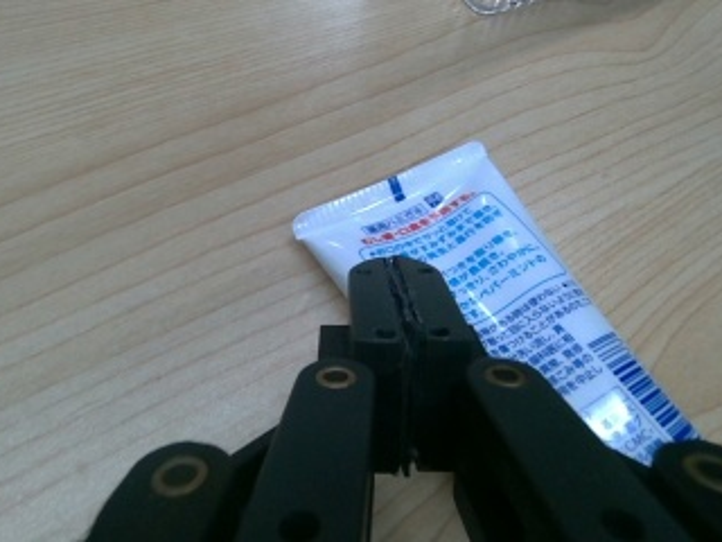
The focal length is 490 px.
Prompt: Is the gap between the camera and the surface at (122, 73) smaller than 32 cm? True or false?
Response: True.

Prompt: Is the gap between the camera and the tube near (540, 306) smaller than 20 cm? True or false?
Response: True.

Prompt: Is the gap between the camera and the surface at (100, 229) smaller than 28 cm? True or false?
Response: True.

Prompt: Is the gap between the camera and the surface at (172, 129) smaller than 26 cm? True or false?
Response: True.

Prompt: Is the gap between the camera and the surface at (718, 186) smaller than 7 cm? True or false?
Response: False.

